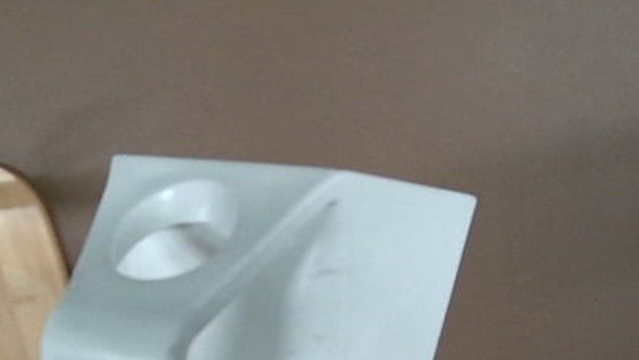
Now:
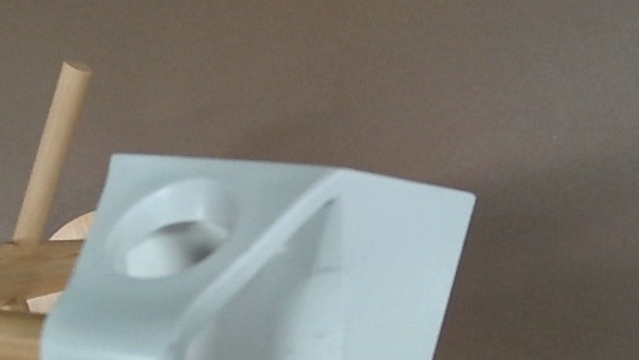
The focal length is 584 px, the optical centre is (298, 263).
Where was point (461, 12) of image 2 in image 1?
[213, 25]
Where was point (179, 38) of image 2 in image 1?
[7, 37]
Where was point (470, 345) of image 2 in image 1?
hidden
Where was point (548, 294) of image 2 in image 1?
hidden
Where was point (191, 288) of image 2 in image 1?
moved
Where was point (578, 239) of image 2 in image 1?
hidden
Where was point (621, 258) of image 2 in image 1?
hidden
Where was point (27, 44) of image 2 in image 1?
out of view
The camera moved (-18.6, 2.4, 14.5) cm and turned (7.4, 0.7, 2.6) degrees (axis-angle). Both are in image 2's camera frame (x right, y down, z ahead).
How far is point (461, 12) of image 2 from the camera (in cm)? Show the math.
Match in image 1: (213, 25)
Lens distortion: small
Without the rotation = (213, 25) rotated by (-7.4, -0.7, -2.6) degrees = (201, 113)
Shift in x = 201 - 461 = -260 px
Pixels from centre = 201 - 298 = -97 px
Depth = (focal length × move right - pixels from centre × move ahead) / shift = (584 × (-18.6) - (-97) × 14.5) / (-260) = (-10862.4 - (-1406.5)) / (-260) = -9455.9 / (-260) = 36.4 cm
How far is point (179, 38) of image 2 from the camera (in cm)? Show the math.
Match in image 1: (7, 37)
Lens distortion: small
Without the rotation = (7, 37) rotated by (-7.4, -0.7, -2.6) degrees = (2, 132)
Shift in x = 2 - 179 = -177 px
Pixels from centre = 2 - 298 = -296 px
Depth = (focal length × move right - pixels from centre × move ahead) / shift = (584 × (-18.6) - (-296) × 14.5) / (-177) = (-10862.4 - (-4292)) / (-177) = -6570.4 / (-177) = 37.1 cm
